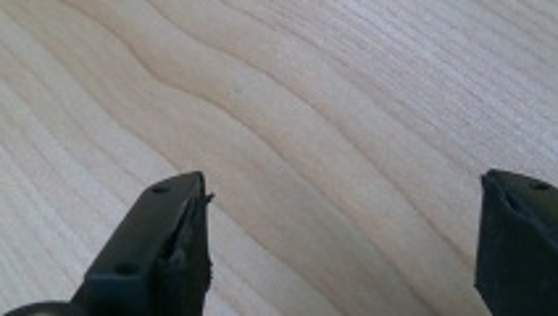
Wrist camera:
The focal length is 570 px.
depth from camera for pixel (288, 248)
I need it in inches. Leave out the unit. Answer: 5.1
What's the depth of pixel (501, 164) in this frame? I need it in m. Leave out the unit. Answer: 0.125
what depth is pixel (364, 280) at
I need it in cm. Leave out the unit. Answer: 12.4
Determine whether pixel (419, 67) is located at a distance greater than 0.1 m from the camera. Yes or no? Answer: yes
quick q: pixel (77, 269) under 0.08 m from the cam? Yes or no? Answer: no
